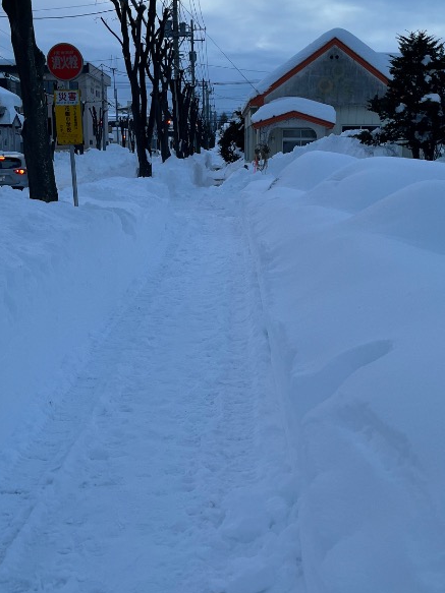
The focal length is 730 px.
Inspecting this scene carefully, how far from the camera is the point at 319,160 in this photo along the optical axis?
18.8 m

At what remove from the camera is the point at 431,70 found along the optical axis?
2418 cm

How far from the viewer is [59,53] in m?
11.9

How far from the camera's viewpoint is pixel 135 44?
31.3 m

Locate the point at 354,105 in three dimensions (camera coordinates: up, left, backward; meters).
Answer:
(11.16, -7.73, -43.58)

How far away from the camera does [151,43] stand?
33.9 m

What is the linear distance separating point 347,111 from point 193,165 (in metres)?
10.4

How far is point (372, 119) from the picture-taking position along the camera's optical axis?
4387 centimetres

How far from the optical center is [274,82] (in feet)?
143

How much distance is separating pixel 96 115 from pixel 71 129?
67.7 m

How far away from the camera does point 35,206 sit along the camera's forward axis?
31.9 ft

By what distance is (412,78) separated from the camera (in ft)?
79.9

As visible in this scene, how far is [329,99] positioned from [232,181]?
13.8 meters

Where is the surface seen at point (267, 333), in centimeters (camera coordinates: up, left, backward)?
(-36, -44, -713)

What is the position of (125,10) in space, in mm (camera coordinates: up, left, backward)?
(11532, 3925, -30168)
